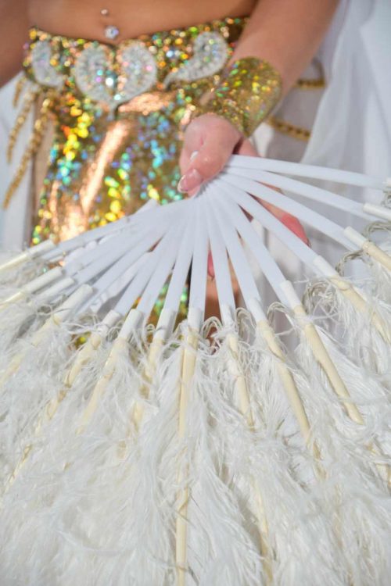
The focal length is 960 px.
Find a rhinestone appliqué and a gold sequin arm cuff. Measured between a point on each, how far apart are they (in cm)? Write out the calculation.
Rhinestone appliqué: at (115, 73), depth ≈ 116.0 cm
Gold sequin arm cuff: at (245, 94), depth ≈ 106.7 cm
Difference across the image ≈ 15.9 cm
Depth difference = 116.0 - 106.7 = 9.3 cm
Straight-line distance = sqrt(difference across the image^2 + depth difference^2) = sqrt(15.9^2 + 9.3^2) = 18.4 cm
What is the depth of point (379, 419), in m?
0.815
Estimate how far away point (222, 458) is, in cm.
83.1
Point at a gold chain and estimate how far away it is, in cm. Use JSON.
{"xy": [30, 148], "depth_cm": 124.0}
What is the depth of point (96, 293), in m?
0.965
